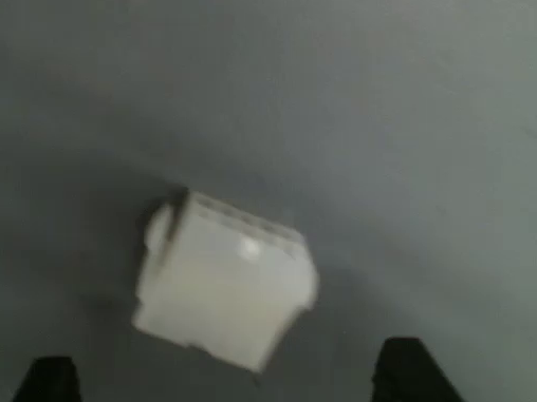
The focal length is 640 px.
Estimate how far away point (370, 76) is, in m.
0.111
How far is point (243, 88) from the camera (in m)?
0.111
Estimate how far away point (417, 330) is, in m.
0.132
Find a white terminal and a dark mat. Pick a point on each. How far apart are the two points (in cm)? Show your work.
White terminal: at (225, 292), depth ≈ 11.5 cm
Dark mat: at (283, 55), depth ≈ 10.9 cm
Difference in the image plane ≈ 4.3 cm
Depth difference = 11.5 - 10.9 = 0.6 cm
Straight-line distance = sqrt(difference in the image plane^2 + depth difference^2) = sqrt(4.3^2 + 0.6^2) = 4.3 cm
